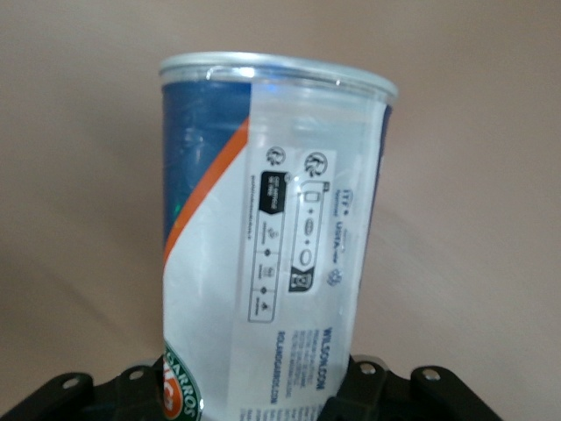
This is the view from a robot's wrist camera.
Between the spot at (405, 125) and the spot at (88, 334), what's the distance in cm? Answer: 29.8 cm.
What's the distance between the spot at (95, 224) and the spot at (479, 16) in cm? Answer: 33.0 cm.
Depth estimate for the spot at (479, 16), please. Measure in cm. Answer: 24.8 cm.
